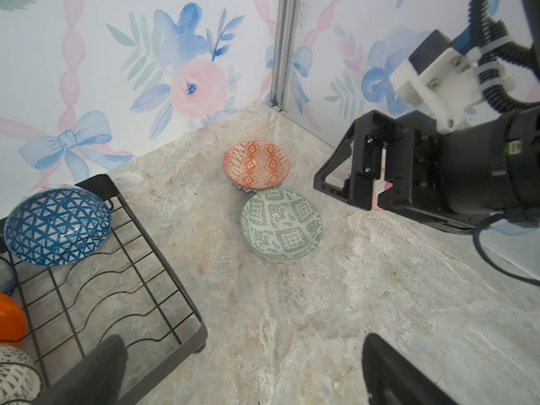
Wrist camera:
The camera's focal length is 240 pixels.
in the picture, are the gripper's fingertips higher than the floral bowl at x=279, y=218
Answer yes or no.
no
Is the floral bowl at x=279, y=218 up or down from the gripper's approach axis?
down
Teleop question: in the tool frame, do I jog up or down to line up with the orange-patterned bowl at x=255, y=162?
down
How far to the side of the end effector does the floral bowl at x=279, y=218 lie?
right: 0.064 meters
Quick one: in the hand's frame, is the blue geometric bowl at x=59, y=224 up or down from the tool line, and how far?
down: 0.097 meters
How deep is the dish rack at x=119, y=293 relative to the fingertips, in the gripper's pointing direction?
around 0.181 meters
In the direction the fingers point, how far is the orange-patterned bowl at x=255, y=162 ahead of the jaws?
around 0.407 meters
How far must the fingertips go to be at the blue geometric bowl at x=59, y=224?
around 0.388 meters
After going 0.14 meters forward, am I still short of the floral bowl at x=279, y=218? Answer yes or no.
yes
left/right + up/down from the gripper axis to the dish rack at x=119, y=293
left: 0.161 meters and down: 0.150 meters
